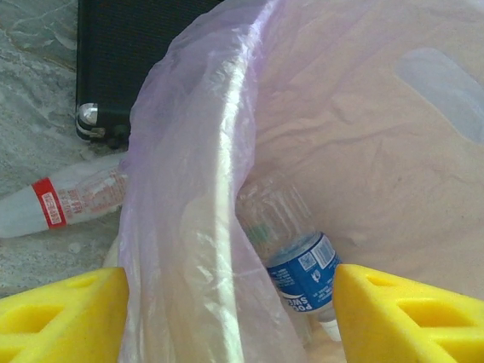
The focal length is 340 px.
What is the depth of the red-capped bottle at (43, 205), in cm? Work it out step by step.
Physical size: about 4.3 cm
Endpoints: (37, 181), (49, 228)
Size in the image = sqrt((49 - 37)^2 + (228 - 181)^2) = 49 px
Depth = focal length * physical size / size in the image = 340 * 4.3 / 49 = 29.8 cm
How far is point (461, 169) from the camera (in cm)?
23.6
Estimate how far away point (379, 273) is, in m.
0.082
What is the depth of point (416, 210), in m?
0.262
